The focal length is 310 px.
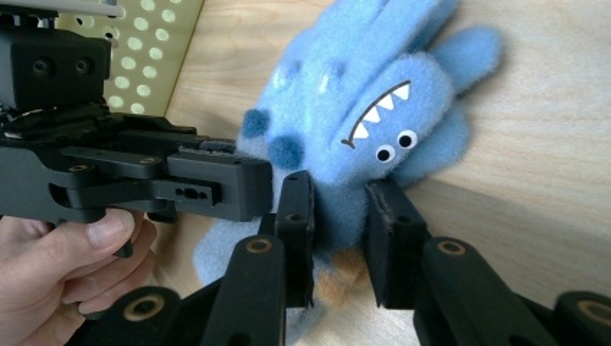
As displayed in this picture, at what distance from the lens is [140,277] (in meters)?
0.178

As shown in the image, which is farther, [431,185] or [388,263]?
[431,185]

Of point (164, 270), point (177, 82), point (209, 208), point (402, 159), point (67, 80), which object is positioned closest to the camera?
point (402, 159)

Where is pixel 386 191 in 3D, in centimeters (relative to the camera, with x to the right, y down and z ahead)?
(2.2, 0.5, 8.3)

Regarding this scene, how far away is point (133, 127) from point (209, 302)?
0.142 metres

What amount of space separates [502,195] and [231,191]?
88 mm

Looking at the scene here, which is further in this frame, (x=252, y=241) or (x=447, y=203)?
(x=447, y=203)

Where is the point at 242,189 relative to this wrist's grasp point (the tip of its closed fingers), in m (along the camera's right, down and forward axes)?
(-0.032, 0.000, 0.005)

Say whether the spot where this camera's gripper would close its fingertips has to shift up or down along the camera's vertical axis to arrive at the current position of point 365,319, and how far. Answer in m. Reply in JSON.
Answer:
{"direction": "down", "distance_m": 0.043}

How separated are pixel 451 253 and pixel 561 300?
0.018 m

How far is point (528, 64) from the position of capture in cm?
8.7

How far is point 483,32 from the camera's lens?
9.3 centimetres

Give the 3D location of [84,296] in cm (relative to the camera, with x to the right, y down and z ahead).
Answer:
(-11.4, 6.4, 16.0)

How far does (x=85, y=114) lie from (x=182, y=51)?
0.381 ft

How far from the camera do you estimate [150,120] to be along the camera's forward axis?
0.171 metres

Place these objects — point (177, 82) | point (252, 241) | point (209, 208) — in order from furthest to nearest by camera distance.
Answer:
1. point (177, 82)
2. point (209, 208)
3. point (252, 241)

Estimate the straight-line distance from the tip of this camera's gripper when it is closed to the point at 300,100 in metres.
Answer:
0.038

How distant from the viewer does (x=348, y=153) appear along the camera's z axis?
3.98 inches

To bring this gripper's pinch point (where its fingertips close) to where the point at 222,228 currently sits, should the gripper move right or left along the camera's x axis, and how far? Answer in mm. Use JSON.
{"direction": "left", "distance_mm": 43}

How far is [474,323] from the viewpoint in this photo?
4.7 cm

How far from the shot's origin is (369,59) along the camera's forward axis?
102 millimetres

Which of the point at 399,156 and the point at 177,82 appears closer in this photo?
the point at 399,156

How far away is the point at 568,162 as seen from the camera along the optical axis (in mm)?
77

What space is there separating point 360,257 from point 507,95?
0.213 feet

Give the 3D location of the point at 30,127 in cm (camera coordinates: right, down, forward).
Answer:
(-11.9, -2.0, 13.5)

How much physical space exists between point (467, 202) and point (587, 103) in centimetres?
3.7

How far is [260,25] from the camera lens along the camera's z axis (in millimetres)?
189
